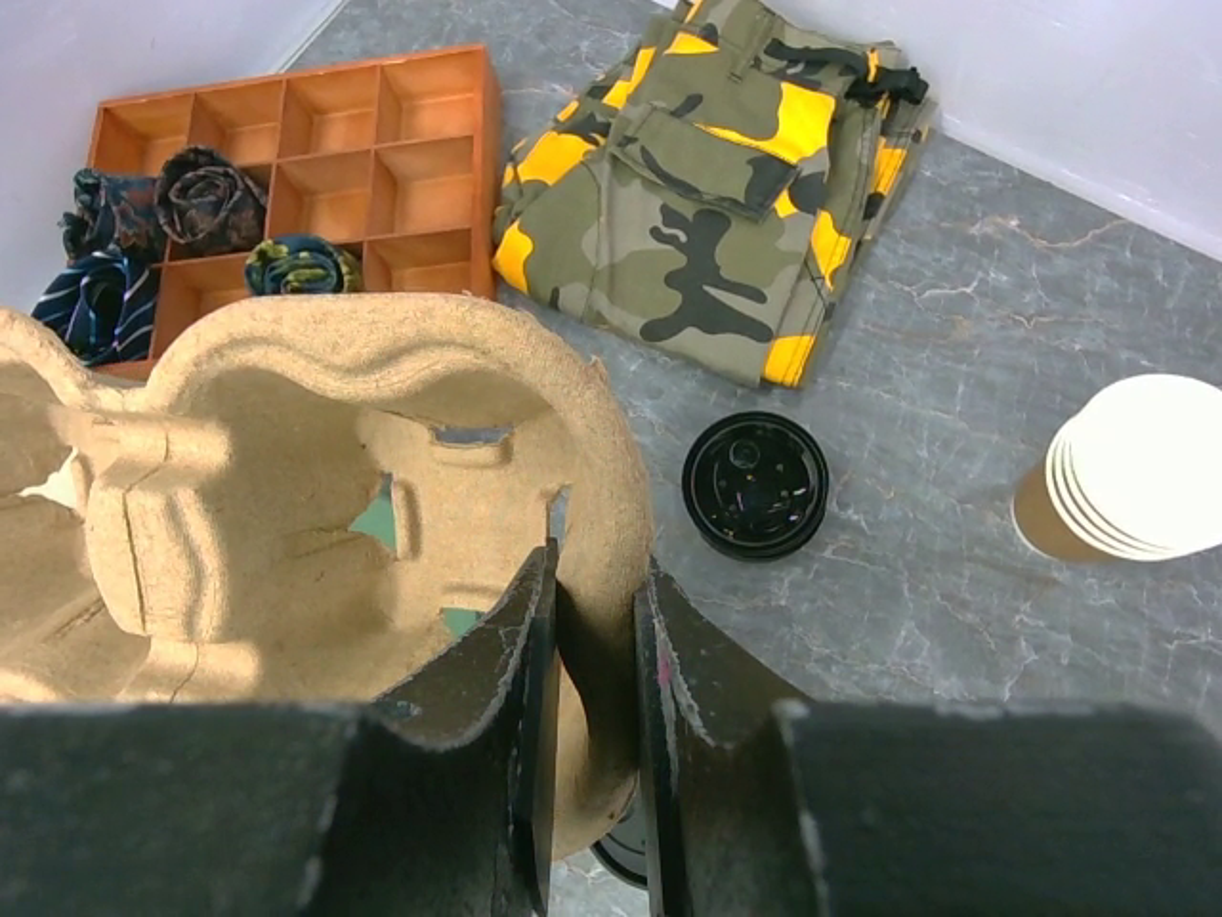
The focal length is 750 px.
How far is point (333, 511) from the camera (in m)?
0.17
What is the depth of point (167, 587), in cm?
14.8
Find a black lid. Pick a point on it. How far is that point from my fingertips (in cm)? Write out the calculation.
Where the fingertips would meet: pixel (598, 564), depth ≈ 14.9 cm
Black lid: pixel (753, 469), depth ≈ 48.1 cm
Forward = object depth - fingertip depth = 48.1 - 14.9 = 33.2 cm
Right of the fingertips ≈ 9.6 cm
Down from the fingertips ≈ -1.5 cm
Straight-line distance = sqrt(forward^2 + right^2 + down^2) = sqrt(33.2^2 + 9.6^2 + (-1.5)^2) = 34.6 cm
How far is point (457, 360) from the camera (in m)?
0.12
